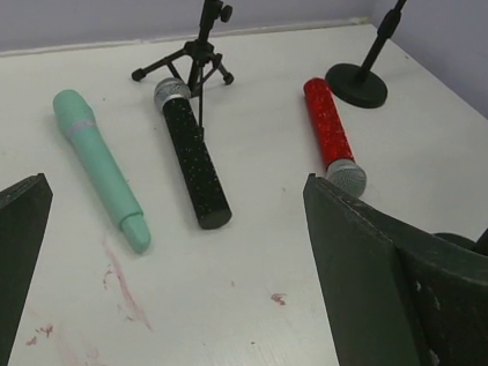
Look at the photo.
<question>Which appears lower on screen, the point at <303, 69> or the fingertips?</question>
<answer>The fingertips are lower in the photo.</answer>
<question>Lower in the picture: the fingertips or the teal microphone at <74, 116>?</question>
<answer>In the picture, the fingertips appear lower than the teal microphone at <74, 116>.</answer>
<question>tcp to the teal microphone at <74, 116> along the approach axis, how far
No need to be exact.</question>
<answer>About 29cm along the axis.</answer>
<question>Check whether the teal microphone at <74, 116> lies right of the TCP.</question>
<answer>No</answer>
